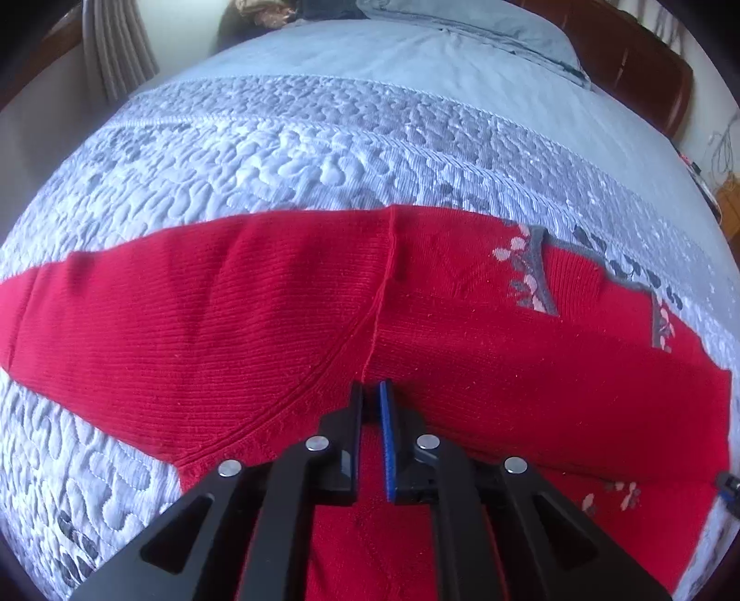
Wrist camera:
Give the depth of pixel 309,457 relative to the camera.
70 millimeters
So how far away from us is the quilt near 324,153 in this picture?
206 millimeters
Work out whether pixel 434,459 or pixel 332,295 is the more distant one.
Pixel 332,295
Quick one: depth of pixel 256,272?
143 millimeters
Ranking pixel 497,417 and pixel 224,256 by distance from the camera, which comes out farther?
Pixel 224,256
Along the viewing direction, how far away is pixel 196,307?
132 millimeters
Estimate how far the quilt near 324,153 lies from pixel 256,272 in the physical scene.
129 millimeters
